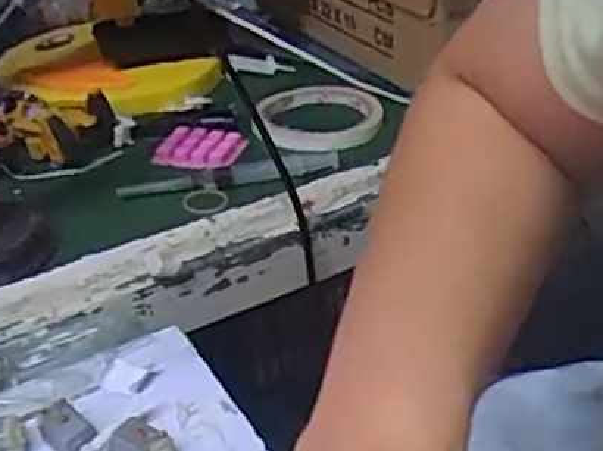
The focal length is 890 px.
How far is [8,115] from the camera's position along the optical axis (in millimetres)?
678

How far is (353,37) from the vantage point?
2.525ft

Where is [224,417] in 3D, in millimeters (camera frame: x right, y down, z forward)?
(-37, 92, 421)

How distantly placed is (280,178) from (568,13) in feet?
1.109

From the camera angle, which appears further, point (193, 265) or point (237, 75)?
point (237, 75)

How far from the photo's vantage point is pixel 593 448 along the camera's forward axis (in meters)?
0.749

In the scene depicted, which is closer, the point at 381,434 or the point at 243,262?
the point at 381,434

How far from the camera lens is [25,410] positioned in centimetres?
43.2

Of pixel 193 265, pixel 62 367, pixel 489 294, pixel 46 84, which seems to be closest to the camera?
pixel 489 294

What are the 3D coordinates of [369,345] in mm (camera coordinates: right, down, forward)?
(23, 40, 295)

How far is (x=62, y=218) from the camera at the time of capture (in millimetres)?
570

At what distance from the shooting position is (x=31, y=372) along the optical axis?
456mm

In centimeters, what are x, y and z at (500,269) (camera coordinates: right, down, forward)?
(7.5, 1.7, 33.9)

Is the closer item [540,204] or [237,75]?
[540,204]

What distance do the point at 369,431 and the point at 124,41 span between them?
20.56 inches

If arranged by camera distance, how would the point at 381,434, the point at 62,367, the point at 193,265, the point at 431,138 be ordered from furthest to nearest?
1. the point at 193,265
2. the point at 62,367
3. the point at 431,138
4. the point at 381,434

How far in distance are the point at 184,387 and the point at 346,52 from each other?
15.88 inches

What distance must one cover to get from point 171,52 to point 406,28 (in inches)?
7.82

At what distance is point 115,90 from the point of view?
0.704 m

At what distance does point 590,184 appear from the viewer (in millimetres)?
395

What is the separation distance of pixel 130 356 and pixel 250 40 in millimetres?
384

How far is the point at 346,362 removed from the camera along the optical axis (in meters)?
0.303

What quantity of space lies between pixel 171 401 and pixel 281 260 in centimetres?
13.8
